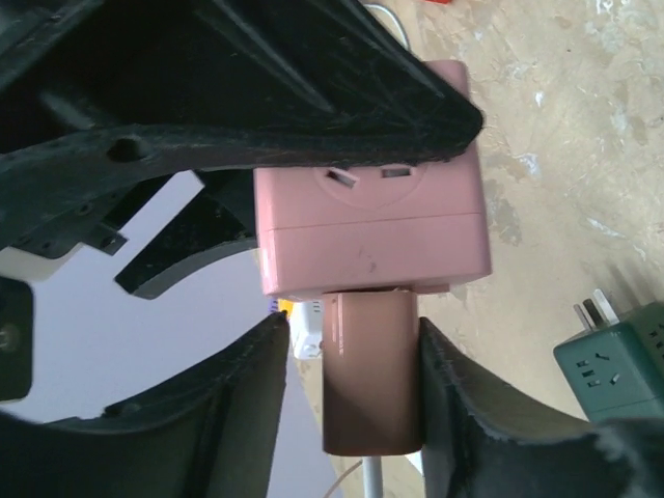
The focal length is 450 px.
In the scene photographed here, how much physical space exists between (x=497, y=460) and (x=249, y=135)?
0.083m

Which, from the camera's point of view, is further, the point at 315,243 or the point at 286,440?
the point at 286,440

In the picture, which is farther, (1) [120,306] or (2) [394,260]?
(1) [120,306]

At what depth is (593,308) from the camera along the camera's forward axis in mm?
278

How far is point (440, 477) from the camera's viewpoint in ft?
0.298

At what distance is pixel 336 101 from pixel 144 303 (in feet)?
2.273

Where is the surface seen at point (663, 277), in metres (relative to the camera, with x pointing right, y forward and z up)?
(0.206, 0.257, -0.018)

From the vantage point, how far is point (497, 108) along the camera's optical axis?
1.113ft

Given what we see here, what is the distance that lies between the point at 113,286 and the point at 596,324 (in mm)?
673

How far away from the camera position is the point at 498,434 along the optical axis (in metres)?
0.055

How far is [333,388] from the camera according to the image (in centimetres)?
11.6

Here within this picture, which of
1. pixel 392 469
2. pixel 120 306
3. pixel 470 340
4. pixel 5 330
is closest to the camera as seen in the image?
pixel 5 330

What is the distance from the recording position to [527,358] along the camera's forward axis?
1.167 ft

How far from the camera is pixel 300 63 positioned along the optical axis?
0.107 metres

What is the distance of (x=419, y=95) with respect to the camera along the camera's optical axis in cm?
10.7

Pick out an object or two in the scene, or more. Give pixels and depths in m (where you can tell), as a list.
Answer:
- speckled beige table (633,115): 0.256 m
- white cable (371,480)
- dark green cube adapter (633,359): 0.227 m
- darker pink plug (369,375): 0.114 m
- pink cube socket (374,222): 0.111 m

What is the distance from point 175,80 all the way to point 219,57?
12 millimetres

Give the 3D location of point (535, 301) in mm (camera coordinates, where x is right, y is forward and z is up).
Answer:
(162, 340, -42)
